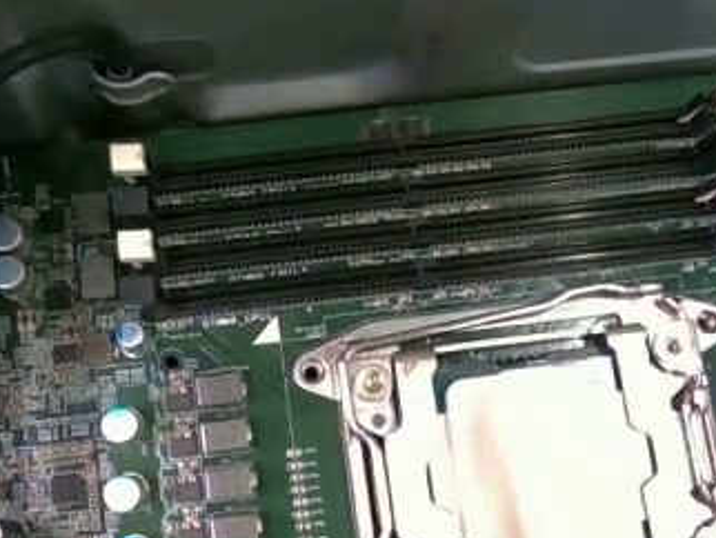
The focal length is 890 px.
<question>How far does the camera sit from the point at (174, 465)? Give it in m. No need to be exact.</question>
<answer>0.20 m</answer>
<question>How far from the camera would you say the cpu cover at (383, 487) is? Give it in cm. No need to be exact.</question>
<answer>19 cm</answer>
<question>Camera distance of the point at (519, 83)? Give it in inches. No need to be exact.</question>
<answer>9 in</answer>
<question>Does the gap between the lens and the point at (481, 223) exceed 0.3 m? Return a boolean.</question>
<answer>false</answer>
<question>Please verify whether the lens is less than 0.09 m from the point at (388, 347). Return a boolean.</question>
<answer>false</answer>
